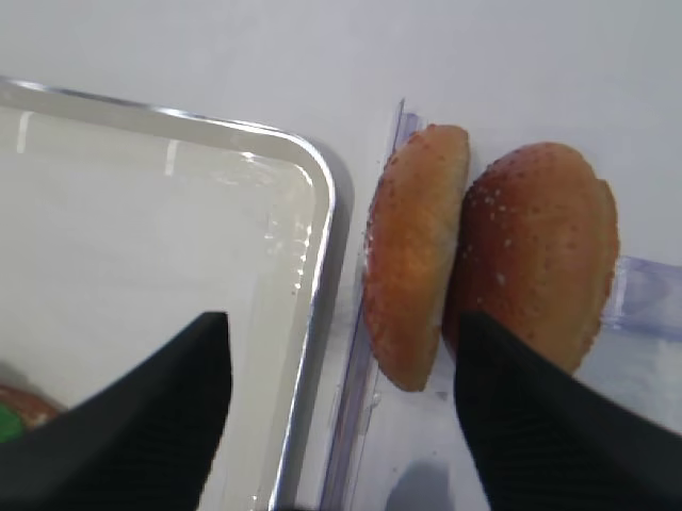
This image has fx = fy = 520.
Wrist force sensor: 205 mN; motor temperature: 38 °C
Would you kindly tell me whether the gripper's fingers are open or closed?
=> The gripper's fingers are open, with a clear gap between them.
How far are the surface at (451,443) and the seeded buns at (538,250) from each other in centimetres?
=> Measured in 3D, the distance from the surface at (451,443) to the seeded buns at (538,250) is 13.4 centimetres.
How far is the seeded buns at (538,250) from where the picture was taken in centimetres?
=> From the lens, the seeded buns at (538,250) is about 14.7 centimetres away.
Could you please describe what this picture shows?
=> Two dark fingers of a gripper are seen above a pale surface, near two orange-brown bun-like pieces with small light dots and a pale, shiny-rimmed tray with something red and green at its corner.
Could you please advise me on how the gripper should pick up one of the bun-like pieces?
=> Please grip it gently by its sides, taking care not to knock the piece right beside it.
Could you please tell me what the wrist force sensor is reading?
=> The wrist force sensor is reading 205 mN.
